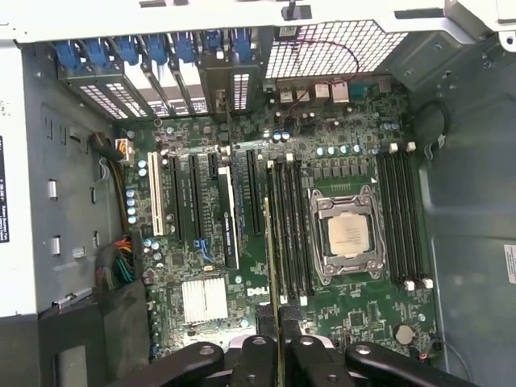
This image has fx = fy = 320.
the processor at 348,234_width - 4 cm
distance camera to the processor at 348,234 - 34 cm
